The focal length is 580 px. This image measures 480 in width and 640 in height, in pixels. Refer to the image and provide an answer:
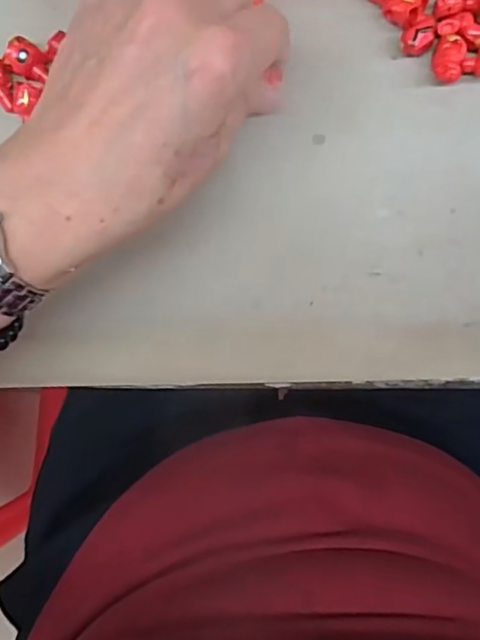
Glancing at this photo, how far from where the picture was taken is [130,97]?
7.39 inches

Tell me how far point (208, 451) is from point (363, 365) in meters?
0.10

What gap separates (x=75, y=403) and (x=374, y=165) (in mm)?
276

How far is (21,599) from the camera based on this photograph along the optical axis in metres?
0.35

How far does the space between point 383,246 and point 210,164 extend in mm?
97

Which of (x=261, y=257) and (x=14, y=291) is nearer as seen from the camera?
(x=14, y=291)

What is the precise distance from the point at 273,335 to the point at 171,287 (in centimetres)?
5.4

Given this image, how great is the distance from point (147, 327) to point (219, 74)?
0.13 metres

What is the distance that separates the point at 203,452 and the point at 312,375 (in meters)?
0.09

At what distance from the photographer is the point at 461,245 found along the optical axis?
0.876ft

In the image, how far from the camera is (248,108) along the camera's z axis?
0.792 ft

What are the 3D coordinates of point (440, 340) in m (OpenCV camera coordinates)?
(0.093, 0.008, 0.275)

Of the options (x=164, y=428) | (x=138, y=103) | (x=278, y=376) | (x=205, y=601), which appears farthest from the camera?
(x=164, y=428)

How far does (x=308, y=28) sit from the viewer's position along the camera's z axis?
26.2cm

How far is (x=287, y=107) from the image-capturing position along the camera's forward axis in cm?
26.3

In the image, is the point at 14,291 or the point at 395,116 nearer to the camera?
the point at 14,291

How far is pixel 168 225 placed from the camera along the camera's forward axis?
0.27m

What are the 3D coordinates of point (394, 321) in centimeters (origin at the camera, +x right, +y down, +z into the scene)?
(7.2, -0.1, 27.3)

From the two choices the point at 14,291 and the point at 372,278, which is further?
the point at 372,278

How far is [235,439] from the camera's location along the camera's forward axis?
13.07 inches

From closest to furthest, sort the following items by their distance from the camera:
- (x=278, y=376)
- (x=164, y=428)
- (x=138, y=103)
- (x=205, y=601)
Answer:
(x=138, y=103), (x=205, y=601), (x=278, y=376), (x=164, y=428)

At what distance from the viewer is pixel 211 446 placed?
334 millimetres

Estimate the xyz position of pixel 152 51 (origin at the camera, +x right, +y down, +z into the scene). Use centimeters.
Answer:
(-3.0, -9.1, 18.5)
